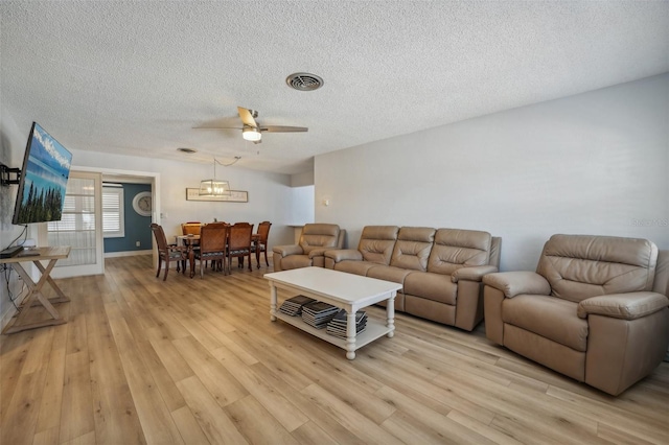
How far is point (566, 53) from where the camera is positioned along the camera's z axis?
2.00 metres

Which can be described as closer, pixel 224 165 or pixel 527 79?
pixel 527 79

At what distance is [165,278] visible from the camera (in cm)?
458

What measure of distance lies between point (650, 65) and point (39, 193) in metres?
5.50

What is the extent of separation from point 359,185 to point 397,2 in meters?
3.28

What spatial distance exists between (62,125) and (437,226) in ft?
16.5

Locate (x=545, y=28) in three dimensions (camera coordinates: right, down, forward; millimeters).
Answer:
(1331, -1225, 1738)

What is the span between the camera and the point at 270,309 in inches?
122

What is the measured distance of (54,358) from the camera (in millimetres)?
2098

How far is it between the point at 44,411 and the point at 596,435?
296 centimetres

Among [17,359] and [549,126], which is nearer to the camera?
[17,359]

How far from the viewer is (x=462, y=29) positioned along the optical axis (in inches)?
68.0

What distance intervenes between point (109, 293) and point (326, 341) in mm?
3455

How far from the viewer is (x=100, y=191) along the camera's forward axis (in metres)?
4.95

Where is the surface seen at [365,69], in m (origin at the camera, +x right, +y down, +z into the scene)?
(0.25, -1.23, 2.21)

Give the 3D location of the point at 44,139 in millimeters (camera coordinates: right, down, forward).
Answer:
(-2781, -797, 2637)

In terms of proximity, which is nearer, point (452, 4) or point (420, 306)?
point (452, 4)

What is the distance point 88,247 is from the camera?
4.95 metres

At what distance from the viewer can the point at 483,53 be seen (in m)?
1.98

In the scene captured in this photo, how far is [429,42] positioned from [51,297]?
5160mm

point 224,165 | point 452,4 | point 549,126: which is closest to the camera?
point 452,4

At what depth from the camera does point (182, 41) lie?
1.83 meters

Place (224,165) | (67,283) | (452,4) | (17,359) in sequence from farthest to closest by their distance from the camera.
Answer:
(224,165)
(67,283)
(17,359)
(452,4)
